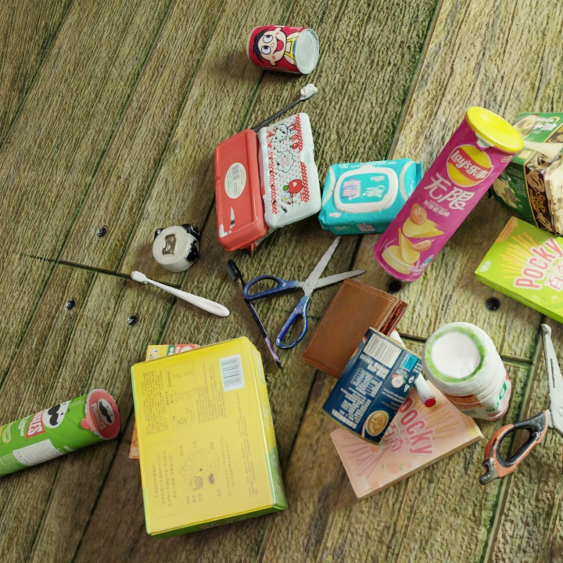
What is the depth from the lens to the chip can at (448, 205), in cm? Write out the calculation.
Opposite edges: (501, 117), (392, 276)
Real size parallel to the image plane ≈ 22.3 cm
Size in the image = √((501 - 392)² + (276 - 117)²) = 193 px
Focal length ≈ 720 px
Depth = focal length · real size / size in the image = 720 · 22.3 / 193 = 83.2 cm
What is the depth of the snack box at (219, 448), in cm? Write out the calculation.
Opposite edges: (187, 351), (218, 525)
Real size parallel to the image plane ≈ 21.5 cm
Size in the image = √((218 - 187)² + (525 - 351)²) = 177 px
Depth = focal length · real size / size in the image = 720 · 21.5 / 177 = 87.5 cm
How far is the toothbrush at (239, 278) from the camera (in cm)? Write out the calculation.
Opposite edges: (227, 261), (281, 366)
Real size parallel to the image plane ≈ 15.9 cm
Size in the image = √((281 - 227)² + (366 - 261)²) = 118 px
Depth = focal length · real size / size in the image = 720 · 15.9 / 118 = 97.0 cm
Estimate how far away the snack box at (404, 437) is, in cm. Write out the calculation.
Opposite edges: (348, 480), (472, 418)
Real size parallel to the image plane ≈ 15.8 cm
Size in the image = √((472 - 348)² + (480 - 418)²) = 139 px
Depth = focal length · real size / size in the image = 720 · 15.8 / 139 = 81.8 cm
